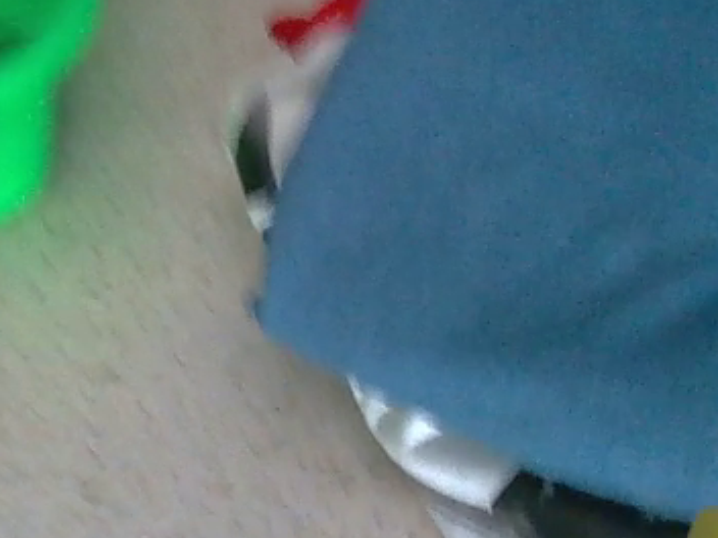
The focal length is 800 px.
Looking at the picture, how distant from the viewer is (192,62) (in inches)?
14.65

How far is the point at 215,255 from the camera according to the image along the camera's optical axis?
1.010ft

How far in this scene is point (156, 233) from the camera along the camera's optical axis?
311 millimetres

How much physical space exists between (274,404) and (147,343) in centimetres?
5.1

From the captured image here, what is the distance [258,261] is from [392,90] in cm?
11.4

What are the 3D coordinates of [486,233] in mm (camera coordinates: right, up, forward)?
(33, 10, 216)

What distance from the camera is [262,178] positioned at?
28.0cm

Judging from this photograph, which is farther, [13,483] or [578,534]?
[13,483]

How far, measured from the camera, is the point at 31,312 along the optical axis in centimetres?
28.3

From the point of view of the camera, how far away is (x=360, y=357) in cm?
22.7

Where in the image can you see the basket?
(37, 21)

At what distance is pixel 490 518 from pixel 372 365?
0.054 m

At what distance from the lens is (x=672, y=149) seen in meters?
0.210

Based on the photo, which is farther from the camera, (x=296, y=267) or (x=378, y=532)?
(x=378, y=532)

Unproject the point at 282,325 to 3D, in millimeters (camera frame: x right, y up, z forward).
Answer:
(-23, -16, 233)

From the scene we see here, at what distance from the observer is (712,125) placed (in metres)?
0.210

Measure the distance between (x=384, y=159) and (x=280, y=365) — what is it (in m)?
0.097

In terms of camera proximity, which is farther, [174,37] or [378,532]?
[174,37]
